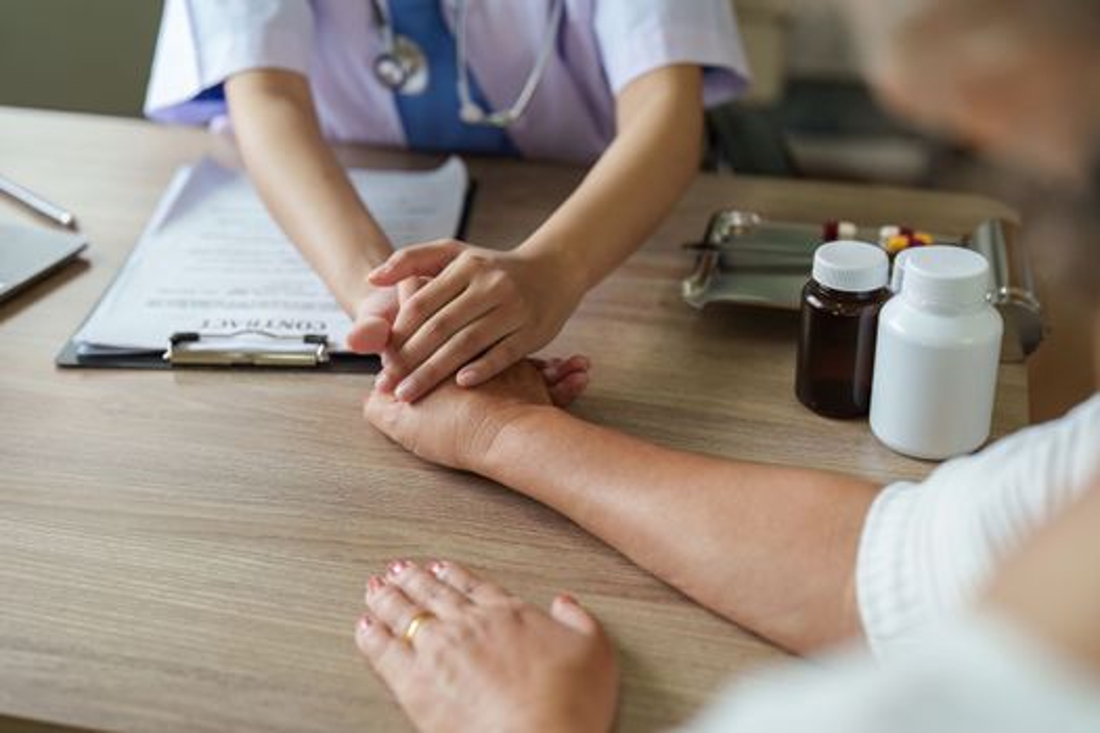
Looking through the camera, the white pill bottle at (937, 354) is about 120cm away.
The amber glass pill bottle at (841, 327) and the clipboard at (231, 342) sit about 36cm from each other.
The distance from the camera to the metal tray at (788, 269) comes out to 139cm.
